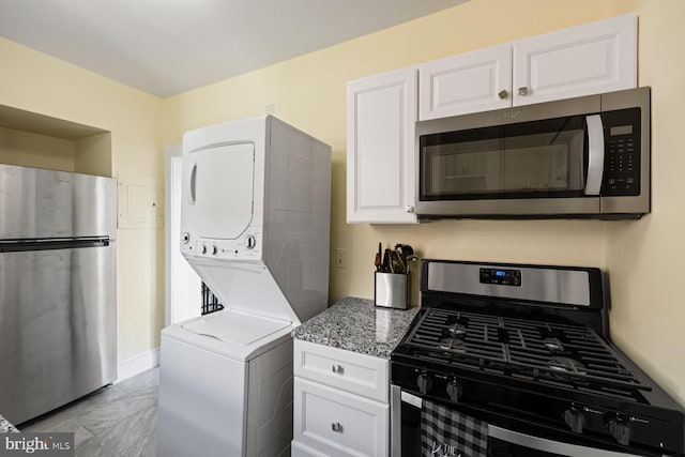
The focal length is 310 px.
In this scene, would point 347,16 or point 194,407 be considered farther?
point 347,16

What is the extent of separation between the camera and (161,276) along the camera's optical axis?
3.04 meters

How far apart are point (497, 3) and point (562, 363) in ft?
5.85

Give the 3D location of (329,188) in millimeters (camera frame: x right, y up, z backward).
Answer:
(-87, 258, -1991)

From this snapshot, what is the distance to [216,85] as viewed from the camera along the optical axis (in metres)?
2.70

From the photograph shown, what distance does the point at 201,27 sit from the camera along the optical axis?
1.93 metres

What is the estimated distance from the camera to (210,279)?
1.83 m

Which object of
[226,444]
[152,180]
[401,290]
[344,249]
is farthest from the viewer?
[152,180]

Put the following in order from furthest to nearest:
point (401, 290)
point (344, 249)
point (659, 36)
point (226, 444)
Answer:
point (344, 249), point (401, 290), point (226, 444), point (659, 36)

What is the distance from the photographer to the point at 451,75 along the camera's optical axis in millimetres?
1426

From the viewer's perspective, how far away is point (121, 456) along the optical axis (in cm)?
187

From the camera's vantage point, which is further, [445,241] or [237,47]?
[237,47]

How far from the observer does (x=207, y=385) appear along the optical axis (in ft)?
4.84

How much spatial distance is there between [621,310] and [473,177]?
0.80 metres

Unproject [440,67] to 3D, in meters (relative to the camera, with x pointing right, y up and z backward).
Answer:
(0.46, 0.76, -1.45)

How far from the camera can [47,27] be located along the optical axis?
193 cm

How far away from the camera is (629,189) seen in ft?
3.48

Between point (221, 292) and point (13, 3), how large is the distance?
1988mm

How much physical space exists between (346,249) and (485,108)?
1175 millimetres

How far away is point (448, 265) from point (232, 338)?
118 centimetres

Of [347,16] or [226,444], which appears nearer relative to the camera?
[226,444]

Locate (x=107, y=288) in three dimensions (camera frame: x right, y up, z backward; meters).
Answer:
(-1.97, -0.50, -2.56)

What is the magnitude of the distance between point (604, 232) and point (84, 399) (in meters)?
3.70
